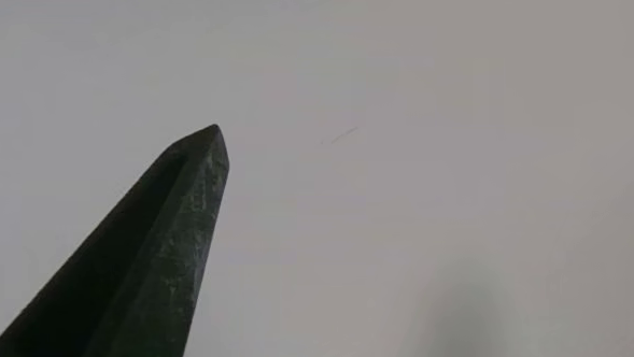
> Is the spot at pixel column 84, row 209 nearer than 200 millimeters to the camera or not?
No
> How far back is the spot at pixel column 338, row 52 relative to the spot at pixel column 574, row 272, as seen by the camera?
66 millimeters
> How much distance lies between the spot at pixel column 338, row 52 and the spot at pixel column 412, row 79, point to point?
35 millimeters
